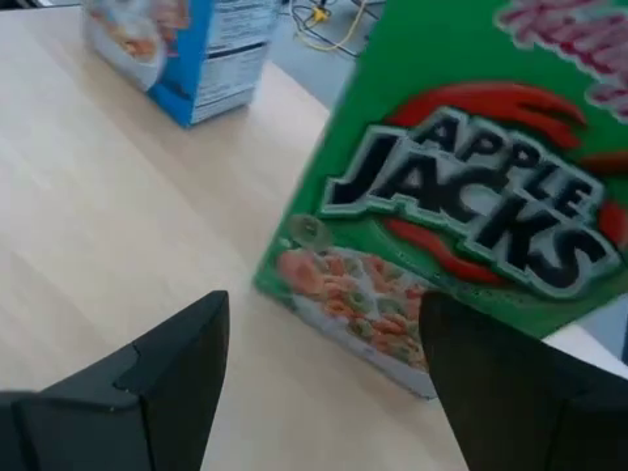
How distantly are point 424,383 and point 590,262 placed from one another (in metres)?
0.066

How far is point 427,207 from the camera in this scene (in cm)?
9.7

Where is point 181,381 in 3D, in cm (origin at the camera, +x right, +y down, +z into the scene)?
(-2.3, 2.5, 7.0)

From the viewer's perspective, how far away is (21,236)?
0.122 metres

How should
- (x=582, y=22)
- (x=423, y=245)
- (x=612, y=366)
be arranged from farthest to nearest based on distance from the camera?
(x=612, y=366) > (x=423, y=245) > (x=582, y=22)

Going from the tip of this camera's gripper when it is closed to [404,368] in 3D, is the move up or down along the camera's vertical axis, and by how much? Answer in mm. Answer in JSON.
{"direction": "down", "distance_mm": 23}

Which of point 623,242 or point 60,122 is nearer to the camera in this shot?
point 623,242

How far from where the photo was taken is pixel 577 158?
81mm

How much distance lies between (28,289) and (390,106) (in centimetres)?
10.8

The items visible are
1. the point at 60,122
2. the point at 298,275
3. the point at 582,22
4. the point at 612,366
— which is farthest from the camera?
the point at 612,366

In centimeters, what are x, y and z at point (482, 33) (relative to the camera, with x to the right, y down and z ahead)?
(2.9, -3.5, 7.4)

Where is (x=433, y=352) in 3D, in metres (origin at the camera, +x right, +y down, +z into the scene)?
(0.028, 0.027, 0.100)

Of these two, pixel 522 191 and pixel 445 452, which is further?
pixel 445 452

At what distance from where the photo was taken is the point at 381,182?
0.098 meters

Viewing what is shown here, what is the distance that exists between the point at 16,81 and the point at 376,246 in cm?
15.5

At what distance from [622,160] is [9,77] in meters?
0.198

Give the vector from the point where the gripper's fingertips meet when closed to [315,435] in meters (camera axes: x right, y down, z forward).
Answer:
(-0.003, 0.038, 0.011)

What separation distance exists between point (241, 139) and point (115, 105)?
5.4cm

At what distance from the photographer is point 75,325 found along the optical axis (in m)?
0.113

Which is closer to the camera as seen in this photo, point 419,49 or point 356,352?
point 419,49

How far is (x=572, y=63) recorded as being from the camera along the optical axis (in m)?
0.072

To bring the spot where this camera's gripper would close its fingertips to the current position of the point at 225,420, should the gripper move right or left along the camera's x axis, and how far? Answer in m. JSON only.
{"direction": "left", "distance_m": 0.028}

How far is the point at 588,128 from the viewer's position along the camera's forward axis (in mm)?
77

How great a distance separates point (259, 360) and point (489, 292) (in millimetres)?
68

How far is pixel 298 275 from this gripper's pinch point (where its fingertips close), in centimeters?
2.2

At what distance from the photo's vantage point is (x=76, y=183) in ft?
0.463

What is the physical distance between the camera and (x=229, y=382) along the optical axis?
12.0 cm
